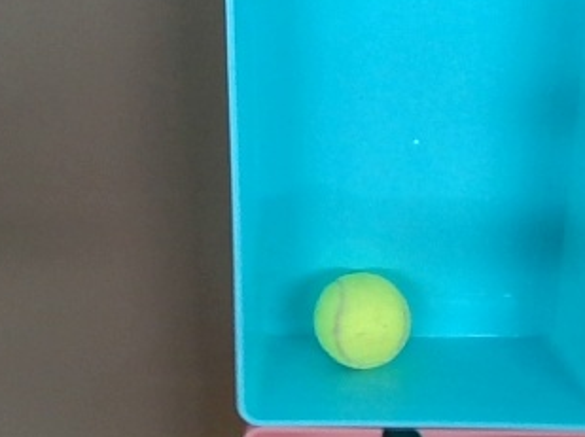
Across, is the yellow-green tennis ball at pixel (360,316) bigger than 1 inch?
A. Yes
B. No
A
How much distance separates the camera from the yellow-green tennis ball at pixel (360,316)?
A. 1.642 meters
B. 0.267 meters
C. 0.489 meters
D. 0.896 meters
C
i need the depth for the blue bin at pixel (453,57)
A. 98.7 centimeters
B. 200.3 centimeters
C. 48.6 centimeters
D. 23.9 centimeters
C
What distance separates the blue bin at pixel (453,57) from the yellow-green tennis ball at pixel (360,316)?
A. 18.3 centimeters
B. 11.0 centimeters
A
